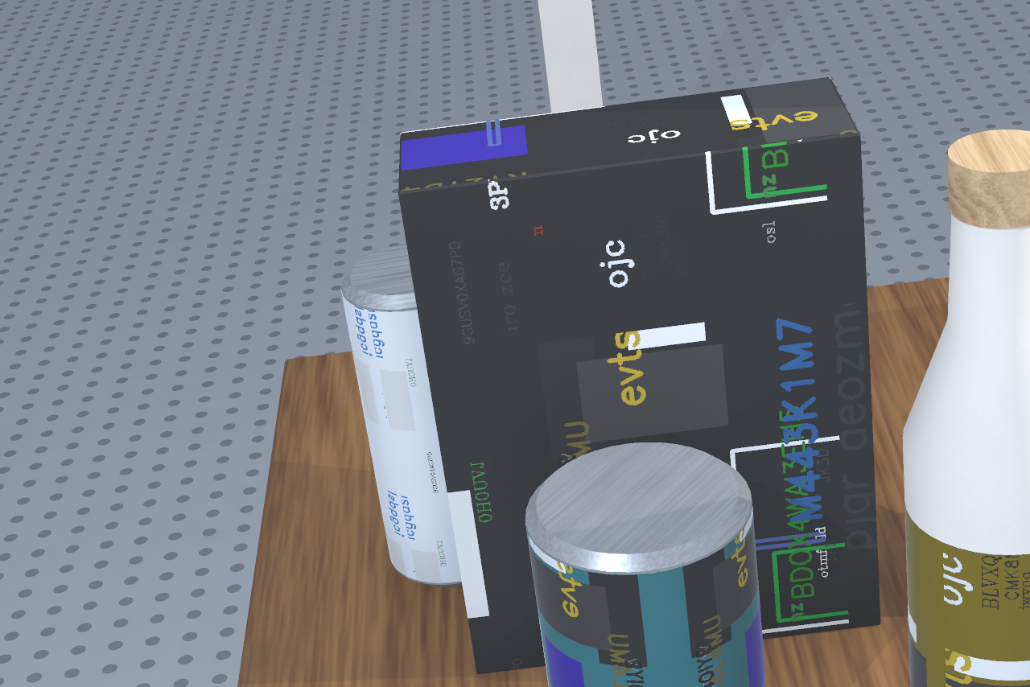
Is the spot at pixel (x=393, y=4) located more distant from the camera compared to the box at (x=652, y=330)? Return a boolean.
true

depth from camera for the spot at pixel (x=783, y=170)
64.9 cm

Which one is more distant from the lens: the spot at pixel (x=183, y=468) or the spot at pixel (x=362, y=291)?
the spot at pixel (x=183, y=468)

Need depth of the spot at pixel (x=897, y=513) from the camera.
80.2 cm

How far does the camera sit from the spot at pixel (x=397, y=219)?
292.1 cm

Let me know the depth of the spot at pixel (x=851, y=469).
70.5 cm

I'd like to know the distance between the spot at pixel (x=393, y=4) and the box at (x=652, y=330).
323.2 cm

